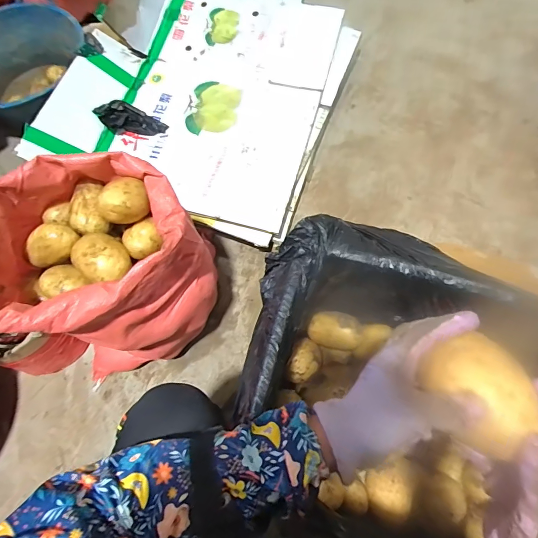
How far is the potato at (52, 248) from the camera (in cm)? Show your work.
Edges: (27, 238), (79, 238)
Physical size ≈ 8.3 cm
Size in the image = 79 − 27 = 52 px
Focal length ≈ 370 px
Distance = focal length × physical size / size in the image = 370 × 8.3 / 52 = 59.1 cm
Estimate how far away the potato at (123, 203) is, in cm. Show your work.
Edges: (97, 203), (149, 203)
Physical size ≈ 8.2 cm
Size in the image = 149 − 97 = 52 px
Distance = focal length × physical size / size in the image = 370 × 8.2 / 52 = 58.3 cm
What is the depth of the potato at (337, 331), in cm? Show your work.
Edges: (307, 331), (361, 331)
Physical size ≈ 9.8 cm
Size in the image = 361 − 307 = 54 px
Distance = focal length × physical size / size in the image = 370 × 9.8 / 54 = 67.1 cm
